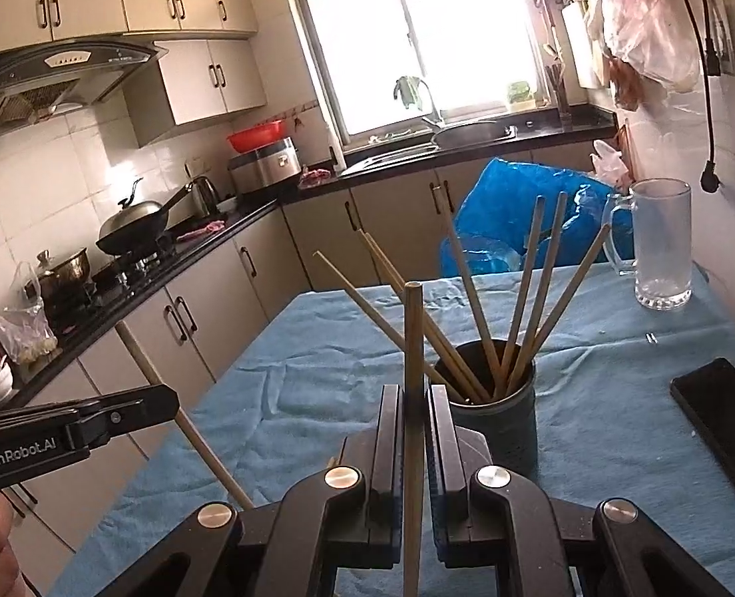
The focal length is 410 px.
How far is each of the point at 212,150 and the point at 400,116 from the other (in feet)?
3.504

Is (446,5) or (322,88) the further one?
(322,88)

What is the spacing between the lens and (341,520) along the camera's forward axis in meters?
0.073

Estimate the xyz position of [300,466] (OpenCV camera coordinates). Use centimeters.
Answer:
(-7.2, 17.3, 39.5)

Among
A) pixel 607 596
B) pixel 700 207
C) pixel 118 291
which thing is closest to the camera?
pixel 607 596

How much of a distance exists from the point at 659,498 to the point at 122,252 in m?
1.616

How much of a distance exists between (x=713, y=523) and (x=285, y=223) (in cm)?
182.5

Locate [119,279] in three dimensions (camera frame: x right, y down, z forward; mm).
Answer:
(-833, -60, 1189)

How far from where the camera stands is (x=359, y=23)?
1847 millimetres

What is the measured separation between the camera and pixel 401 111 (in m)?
2.036

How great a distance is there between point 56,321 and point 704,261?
1.689 meters

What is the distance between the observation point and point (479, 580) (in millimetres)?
233

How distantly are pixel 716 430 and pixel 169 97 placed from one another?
1965 millimetres

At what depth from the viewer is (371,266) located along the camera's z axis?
1.801m

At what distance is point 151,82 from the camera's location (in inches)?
57.24

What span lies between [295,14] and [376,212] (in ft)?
4.224

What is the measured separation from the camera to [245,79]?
195.8 cm

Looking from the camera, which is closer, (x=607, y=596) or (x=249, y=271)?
(x=607, y=596)

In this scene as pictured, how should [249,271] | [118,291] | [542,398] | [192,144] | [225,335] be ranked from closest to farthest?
[542,398], [118,291], [225,335], [249,271], [192,144]

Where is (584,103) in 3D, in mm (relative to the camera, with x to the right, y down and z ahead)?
(981, -903, 1533)

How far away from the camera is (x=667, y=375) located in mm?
325

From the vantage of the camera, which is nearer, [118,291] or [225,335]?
[118,291]

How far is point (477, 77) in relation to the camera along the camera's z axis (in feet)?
5.905
